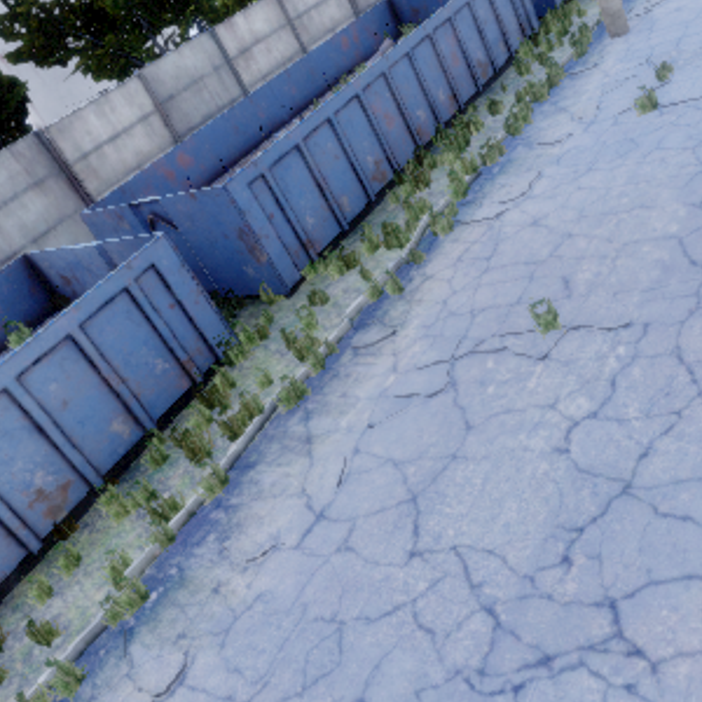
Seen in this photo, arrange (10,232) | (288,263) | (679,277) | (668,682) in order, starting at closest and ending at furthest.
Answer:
(668,682), (679,277), (288,263), (10,232)

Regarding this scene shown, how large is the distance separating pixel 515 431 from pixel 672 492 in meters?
1.85

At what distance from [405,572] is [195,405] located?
4.60 meters

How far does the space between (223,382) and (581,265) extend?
213 inches

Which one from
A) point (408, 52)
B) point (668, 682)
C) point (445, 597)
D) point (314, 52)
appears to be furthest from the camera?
point (314, 52)

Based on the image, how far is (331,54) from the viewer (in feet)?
63.5

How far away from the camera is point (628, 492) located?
6.51 m

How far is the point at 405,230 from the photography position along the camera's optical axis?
12.8 m

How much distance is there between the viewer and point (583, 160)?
1200 cm

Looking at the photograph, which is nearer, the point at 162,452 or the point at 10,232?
the point at 162,452

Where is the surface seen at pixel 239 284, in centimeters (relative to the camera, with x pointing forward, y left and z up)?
(1337, 188, 124)

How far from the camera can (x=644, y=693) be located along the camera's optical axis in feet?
17.1

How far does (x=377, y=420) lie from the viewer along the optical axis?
906 centimetres

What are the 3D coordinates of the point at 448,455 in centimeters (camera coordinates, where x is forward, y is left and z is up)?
(802, -107, -106)

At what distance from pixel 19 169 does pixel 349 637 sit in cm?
1366

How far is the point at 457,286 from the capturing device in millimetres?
10679

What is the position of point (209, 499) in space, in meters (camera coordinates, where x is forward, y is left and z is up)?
(9.43, 1.62, -1.70)

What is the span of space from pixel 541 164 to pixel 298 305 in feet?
16.0

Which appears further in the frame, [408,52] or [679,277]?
[408,52]

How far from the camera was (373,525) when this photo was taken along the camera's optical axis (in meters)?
7.77

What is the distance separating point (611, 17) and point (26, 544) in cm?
1530

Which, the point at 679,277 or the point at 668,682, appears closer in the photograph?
the point at 668,682

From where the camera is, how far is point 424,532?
735 cm
